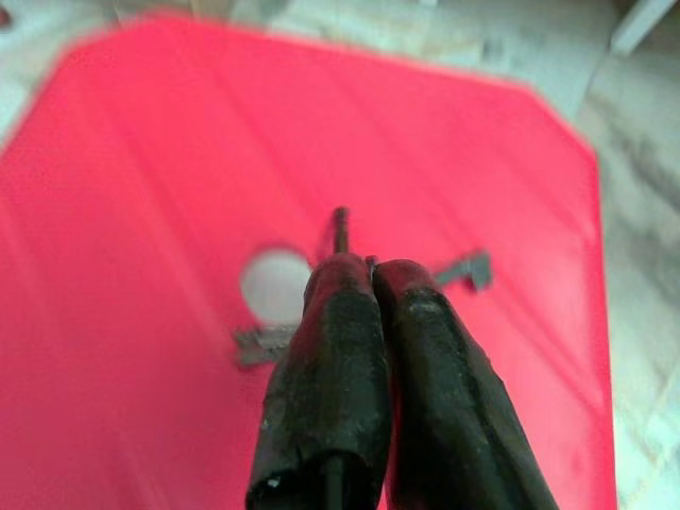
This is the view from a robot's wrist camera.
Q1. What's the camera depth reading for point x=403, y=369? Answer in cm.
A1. ~6 cm

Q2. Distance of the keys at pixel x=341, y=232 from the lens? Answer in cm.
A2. ~17 cm

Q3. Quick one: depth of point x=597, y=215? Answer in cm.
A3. ~19 cm

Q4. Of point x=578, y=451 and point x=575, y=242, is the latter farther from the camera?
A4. yes

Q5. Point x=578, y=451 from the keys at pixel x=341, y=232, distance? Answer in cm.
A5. ~12 cm

